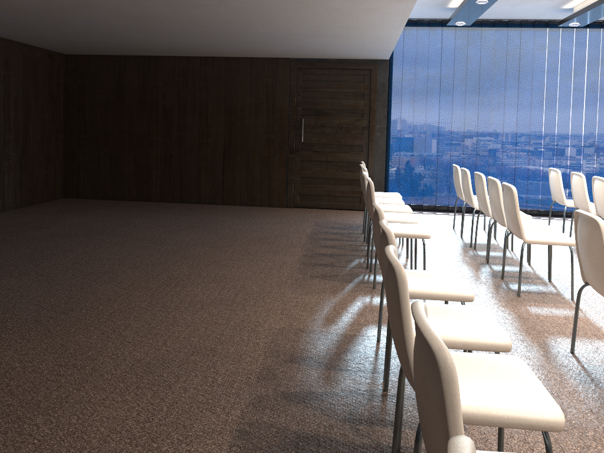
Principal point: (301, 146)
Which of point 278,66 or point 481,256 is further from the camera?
point 278,66

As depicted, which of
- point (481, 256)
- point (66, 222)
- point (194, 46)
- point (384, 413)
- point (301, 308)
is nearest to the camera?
point (384, 413)

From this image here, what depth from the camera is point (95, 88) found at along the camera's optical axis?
8772 mm

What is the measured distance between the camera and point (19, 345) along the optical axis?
9.89 feet

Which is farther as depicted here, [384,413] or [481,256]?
[481,256]

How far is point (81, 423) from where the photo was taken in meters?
2.25

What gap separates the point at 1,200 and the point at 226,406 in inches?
247

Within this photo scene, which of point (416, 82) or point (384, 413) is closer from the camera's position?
point (384, 413)

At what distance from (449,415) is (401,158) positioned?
7.66m

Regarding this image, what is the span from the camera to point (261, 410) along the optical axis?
2.40 m

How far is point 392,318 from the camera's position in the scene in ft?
5.60

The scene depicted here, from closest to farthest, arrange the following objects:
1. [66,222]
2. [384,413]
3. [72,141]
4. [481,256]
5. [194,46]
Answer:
[384,413]
[481,256]
[66,222]
[194,46]
[72,141]

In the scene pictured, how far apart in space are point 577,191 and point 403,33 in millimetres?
3758

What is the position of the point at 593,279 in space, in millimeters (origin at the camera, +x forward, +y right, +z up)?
(2820, 1591, -724)

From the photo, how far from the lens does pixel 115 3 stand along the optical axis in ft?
16.3

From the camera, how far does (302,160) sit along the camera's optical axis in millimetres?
8513

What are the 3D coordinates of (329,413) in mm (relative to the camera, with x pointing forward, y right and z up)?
(2386, 127, -1233)

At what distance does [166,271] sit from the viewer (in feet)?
15.2

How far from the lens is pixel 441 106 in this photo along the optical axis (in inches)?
332

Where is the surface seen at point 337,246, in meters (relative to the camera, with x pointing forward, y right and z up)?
(5.83, 0.40, -1.12)

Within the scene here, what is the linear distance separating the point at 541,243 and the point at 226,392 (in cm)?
288

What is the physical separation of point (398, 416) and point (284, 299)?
1.99 metres

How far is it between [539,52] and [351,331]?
21.6 ft
